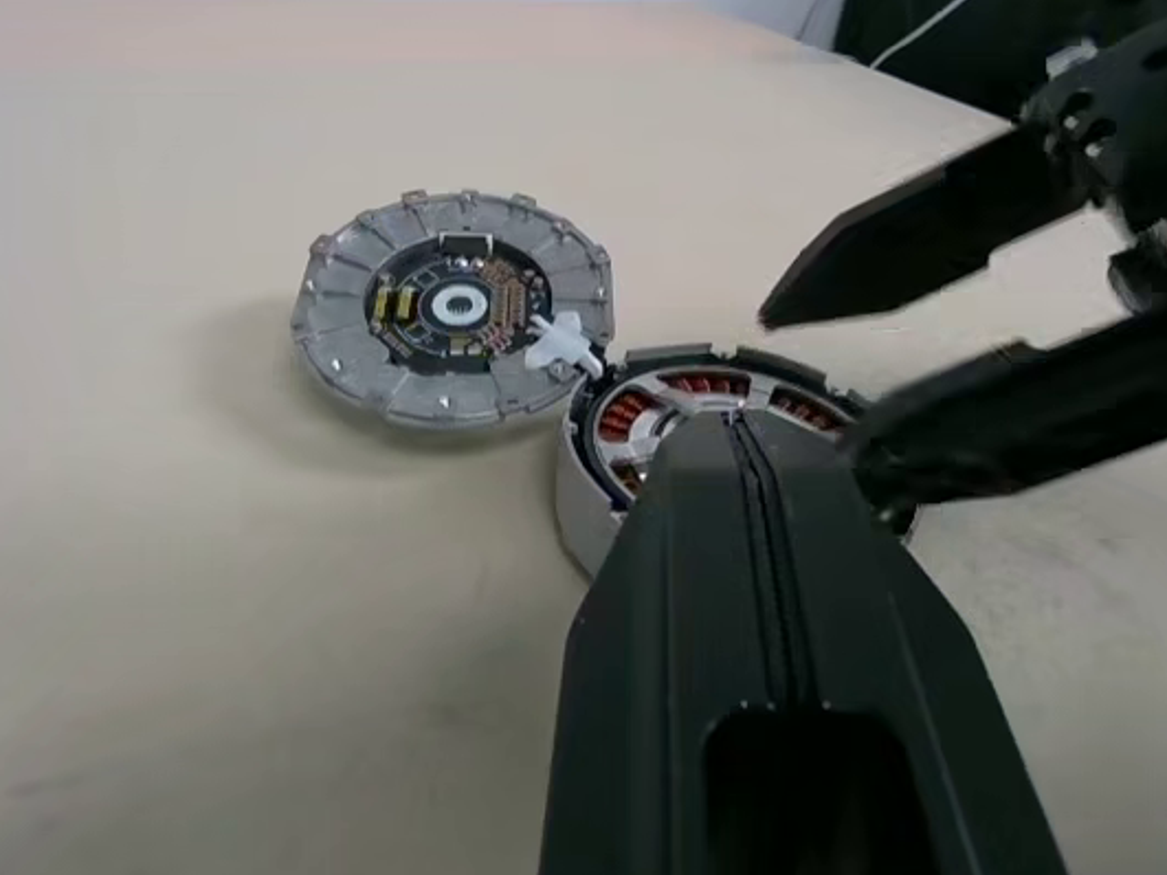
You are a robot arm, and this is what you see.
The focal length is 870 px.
1. Is the lid at (451,308)'s width bigger than 0.1 metres? Write 1 for yes and 0 for no.
0
2. distance camera the lid at (451,308)
From where the picture was taken, the lid at (451,308) is about 0.243 metres away.
